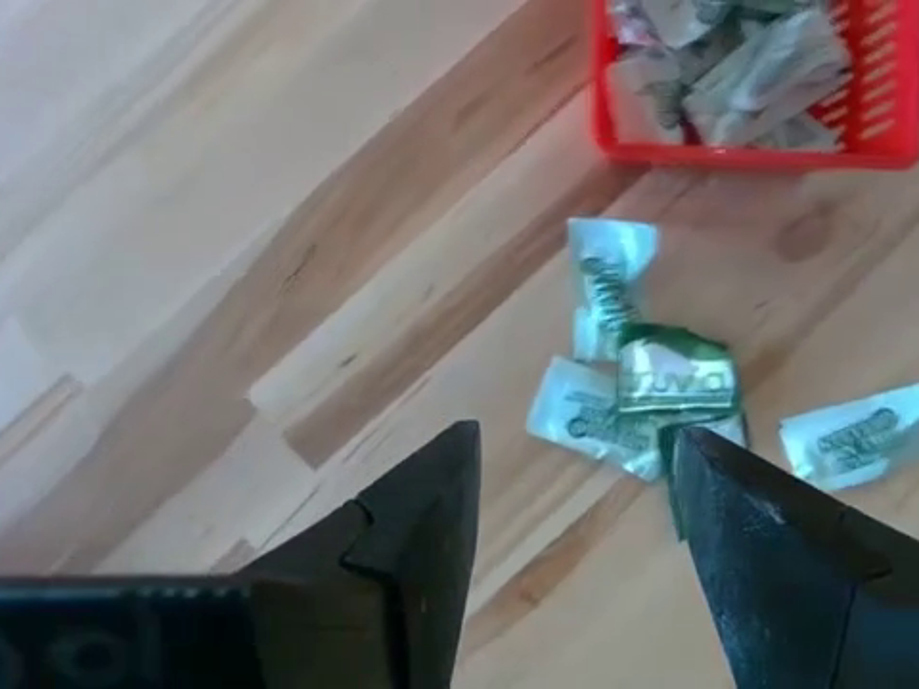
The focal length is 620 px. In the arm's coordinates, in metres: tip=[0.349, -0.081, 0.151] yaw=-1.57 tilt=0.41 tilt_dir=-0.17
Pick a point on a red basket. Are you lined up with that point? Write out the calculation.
Red basket: pixel (874, 111)
Spot straight below the gripper: (529, 417)
Error right in the image ~ 0.126 m
Error up in the image ~ 0.115 m
Image right, in the arm's axes = (cos(yaw), sin(yaw)) = (cos(-1.57), sin(-1.57)) = (0.001, -1.000)
Image up, in the arm's axes = (-sin(yaw), cos(yaw)) = (1.000, 0.001)
Move = error right * image right + error up * image up = 0.126 * (0.001, -1.000) + 0.115 * (1.000, 0.001) = (0.115, -0.126) m
New position = tip + move = (0.349, -0.081) + (0.115, -0.126) = (0.464, -0.207) m
Length of the move = sqrt(0.115**2 + (-0.126)**2) = 0.171 m
Lined up (within 0.02 m)? 0.171 >= 0.02, so no
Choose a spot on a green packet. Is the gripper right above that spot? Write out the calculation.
Green packet: pixel (676, 364)
Spot straight below the gripper: (529, 417)
Error right in the image ~ 0.060 m
Error up in the image ~ 0.022 m
Image right, in the arm's axes = (cos(yaw), sin(yaw)) = (cos(-1.57), sin(-1.57)) = (0.001, -1.000)
Image up, in the arm's axes = (-sin(yaw), cos(yaw)) = (1.000, 0.001)
Move = error right * image right + error up * image up = 0.060 * (0.001, -1.000) + 0.022 * (1.000, 0.001) = (0.022, -0.060) m
New position = tip + move = (0.349, -0.081) + (0.022, -0.060) = (0.371, -0.141) m
Length of the move = sqrt(0.022**2 + (-0.060)**2) = 0.064 m
Lined up (within 0.02 m)? 0.064 >= 0.02, so no
